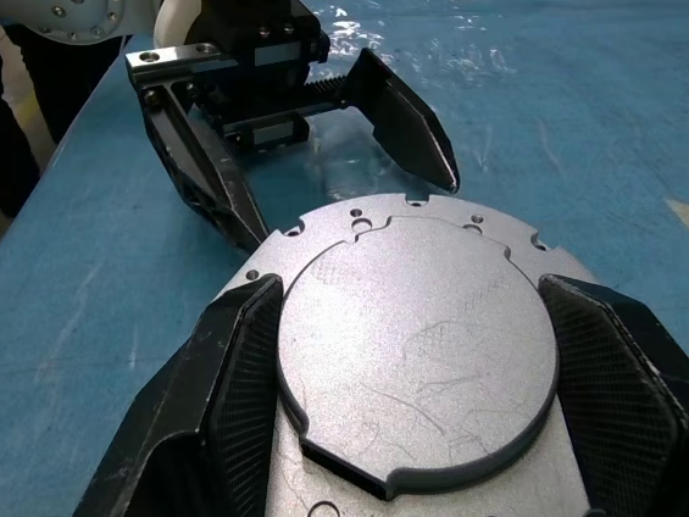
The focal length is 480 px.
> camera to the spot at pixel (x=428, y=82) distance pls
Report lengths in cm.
26.8 cm.
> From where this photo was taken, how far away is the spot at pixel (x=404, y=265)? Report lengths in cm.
9.9 cm.
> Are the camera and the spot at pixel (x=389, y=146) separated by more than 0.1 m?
Yes.
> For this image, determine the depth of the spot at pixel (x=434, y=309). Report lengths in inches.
3.6 in.
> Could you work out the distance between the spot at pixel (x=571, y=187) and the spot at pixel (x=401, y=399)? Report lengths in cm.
15.4 cm.
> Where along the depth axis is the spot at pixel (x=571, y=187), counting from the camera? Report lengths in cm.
19.7 cm.
